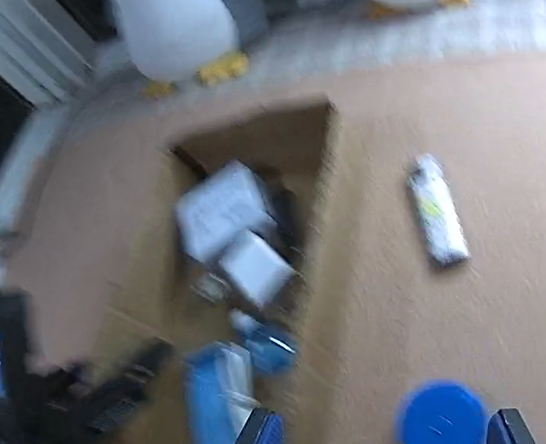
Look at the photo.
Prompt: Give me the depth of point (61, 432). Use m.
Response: Its depth is about 0.247 metres.

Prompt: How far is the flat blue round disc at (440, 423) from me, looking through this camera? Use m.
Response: Close to 0.231 metres.

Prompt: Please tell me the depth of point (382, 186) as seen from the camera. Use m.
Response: 0.347 metres, roughly.

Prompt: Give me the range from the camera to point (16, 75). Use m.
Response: Close to 0.729 metres.

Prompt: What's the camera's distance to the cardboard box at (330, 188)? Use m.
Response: Depth: 0.288 metres.

